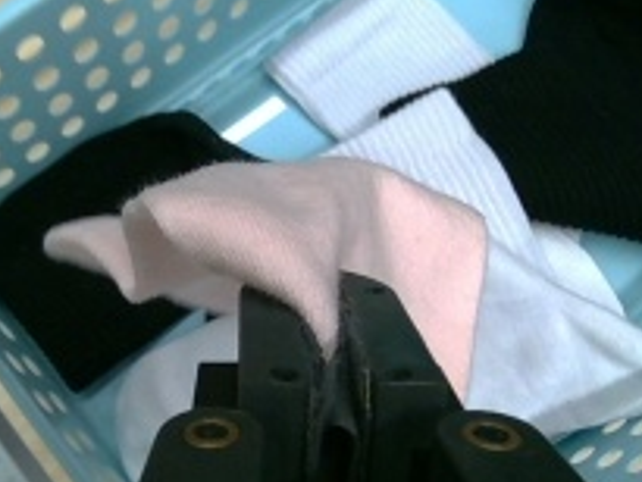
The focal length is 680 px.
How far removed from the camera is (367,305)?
10.8cm

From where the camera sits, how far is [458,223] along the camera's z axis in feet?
0.55

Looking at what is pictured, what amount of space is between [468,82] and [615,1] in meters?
0.07

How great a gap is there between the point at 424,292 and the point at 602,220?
0.366 feet

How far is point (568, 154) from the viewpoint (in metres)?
0.24

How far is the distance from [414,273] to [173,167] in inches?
4.63

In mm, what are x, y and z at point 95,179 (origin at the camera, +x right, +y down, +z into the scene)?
(-82, -22, 241)

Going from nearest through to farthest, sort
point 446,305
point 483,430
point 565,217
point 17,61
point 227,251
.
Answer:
1. point 483,430
2. point 227,251
3. point 446,305
4. point 17,61
5. point 565,217

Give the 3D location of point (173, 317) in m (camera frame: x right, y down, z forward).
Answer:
(-0.052, 0.027, 0.232)

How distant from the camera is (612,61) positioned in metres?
0.28

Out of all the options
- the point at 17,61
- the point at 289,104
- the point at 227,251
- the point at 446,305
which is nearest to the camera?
the point at 227,251

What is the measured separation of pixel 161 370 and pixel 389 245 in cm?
9.9

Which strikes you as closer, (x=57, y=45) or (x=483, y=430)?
(x=483, y=430)

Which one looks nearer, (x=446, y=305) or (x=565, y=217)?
(x=446, y=305)

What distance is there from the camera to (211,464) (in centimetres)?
6.6

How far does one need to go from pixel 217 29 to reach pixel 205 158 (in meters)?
0.05

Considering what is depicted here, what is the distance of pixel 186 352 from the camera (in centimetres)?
21.8

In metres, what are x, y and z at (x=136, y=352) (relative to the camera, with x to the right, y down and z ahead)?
(-0.064, 0.038, 0.228)

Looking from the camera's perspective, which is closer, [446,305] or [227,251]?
[227,251]

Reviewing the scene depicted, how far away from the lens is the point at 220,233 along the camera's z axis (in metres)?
0.11

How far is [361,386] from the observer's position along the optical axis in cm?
8.5

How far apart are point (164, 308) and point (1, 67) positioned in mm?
92

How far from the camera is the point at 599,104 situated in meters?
0.26
